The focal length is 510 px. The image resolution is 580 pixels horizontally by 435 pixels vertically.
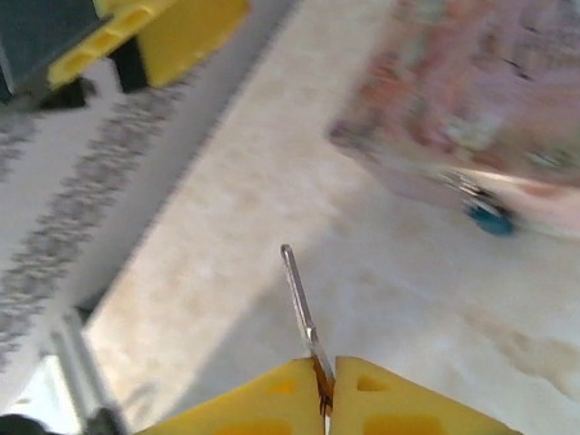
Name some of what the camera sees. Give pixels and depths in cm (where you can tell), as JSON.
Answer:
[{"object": "pink tin", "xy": [561, 76], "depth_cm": 26.1}, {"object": "padlock", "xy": [493, 218], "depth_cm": 30.6}, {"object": "key", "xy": [302, 304]}]

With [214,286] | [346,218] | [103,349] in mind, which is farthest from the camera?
[103,349]

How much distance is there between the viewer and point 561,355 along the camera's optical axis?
0.282 metres

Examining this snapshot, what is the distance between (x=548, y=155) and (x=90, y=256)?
0.646 m

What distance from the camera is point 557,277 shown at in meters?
0.302

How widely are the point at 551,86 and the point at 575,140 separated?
4.0 centimetres

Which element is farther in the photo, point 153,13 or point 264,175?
point 264,175

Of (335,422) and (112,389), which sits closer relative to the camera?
(335,422)

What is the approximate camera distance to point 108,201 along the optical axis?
724 mm

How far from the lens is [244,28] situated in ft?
2.450

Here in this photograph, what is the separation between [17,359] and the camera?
726mm

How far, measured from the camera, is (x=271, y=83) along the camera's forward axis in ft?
2.118

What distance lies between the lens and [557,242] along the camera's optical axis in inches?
12.24

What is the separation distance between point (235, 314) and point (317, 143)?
0.624 ft

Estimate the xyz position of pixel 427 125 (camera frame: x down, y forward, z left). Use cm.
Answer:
(-5.8, 31.4, -8.7)

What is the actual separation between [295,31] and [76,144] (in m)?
0.326

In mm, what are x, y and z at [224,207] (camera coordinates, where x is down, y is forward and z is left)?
(-12, 590, 75)

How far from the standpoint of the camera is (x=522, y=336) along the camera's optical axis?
0.990ft
